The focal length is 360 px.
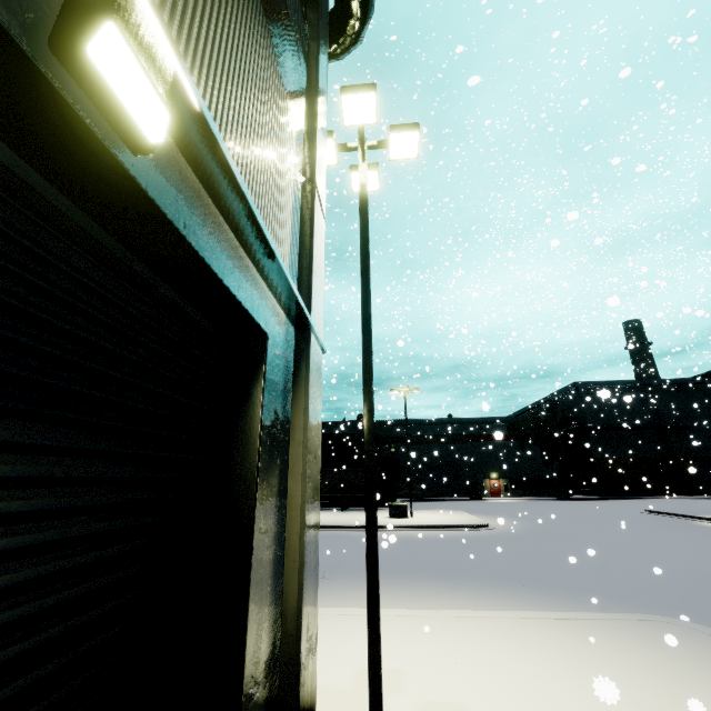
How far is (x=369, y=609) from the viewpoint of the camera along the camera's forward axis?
194 inches

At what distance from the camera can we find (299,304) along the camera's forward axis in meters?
4.09

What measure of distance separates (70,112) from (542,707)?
298 inches

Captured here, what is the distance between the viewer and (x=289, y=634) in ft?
12.1

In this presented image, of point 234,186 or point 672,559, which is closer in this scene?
point 234,186

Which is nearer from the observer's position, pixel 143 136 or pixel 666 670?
pixel 143 136

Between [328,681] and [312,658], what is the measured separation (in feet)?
6.37

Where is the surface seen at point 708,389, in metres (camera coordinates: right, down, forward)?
(50.38, 4.84, 50.78)

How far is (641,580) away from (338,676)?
36.7 feet

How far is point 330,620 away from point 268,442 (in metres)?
6.49

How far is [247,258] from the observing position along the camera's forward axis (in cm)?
318

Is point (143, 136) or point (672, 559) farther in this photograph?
point (672, 559)

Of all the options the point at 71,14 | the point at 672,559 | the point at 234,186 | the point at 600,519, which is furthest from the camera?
the point at 600,519

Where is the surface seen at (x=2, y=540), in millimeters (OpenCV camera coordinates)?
(-1387, 727, 1397)

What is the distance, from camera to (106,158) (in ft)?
5.33

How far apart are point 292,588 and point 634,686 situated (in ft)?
18.2

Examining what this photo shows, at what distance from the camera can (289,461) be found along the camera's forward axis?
13.9ft

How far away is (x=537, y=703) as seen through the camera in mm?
4859

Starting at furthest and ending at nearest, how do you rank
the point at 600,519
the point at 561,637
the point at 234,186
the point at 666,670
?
the point at 600,519, the point at 561,637, the point at 666,670, the point at 234,186

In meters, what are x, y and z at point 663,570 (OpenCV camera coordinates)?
(10.79, 7.53, 12.45)

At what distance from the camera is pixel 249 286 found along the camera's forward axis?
126 inches

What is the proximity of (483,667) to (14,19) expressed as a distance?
330 inches

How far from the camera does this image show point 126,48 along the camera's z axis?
1469 mm
